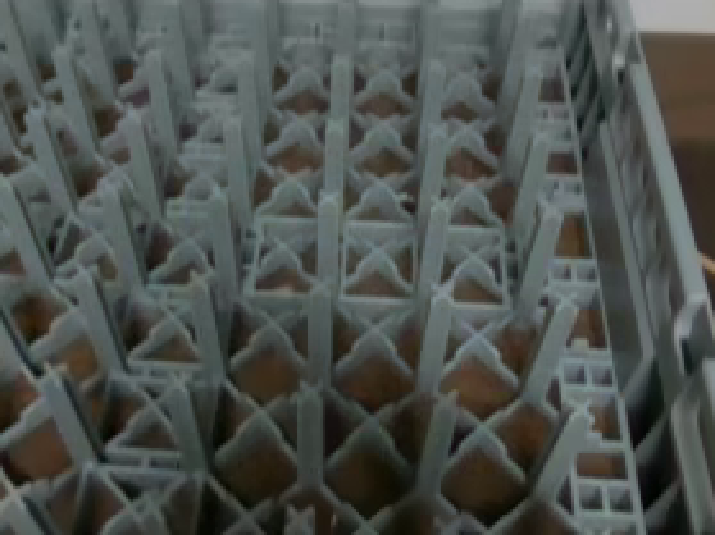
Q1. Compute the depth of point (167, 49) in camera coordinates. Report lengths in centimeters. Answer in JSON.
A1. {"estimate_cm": 55.8}

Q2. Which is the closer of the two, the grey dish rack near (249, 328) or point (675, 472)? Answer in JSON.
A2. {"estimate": "point (675, 472)"}

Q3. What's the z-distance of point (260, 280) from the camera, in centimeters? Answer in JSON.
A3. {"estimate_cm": 45.9}

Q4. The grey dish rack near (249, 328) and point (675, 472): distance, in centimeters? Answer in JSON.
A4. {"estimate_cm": 21.4}

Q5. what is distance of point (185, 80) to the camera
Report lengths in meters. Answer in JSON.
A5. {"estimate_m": 0.544}

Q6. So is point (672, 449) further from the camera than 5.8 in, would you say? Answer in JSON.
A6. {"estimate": true}

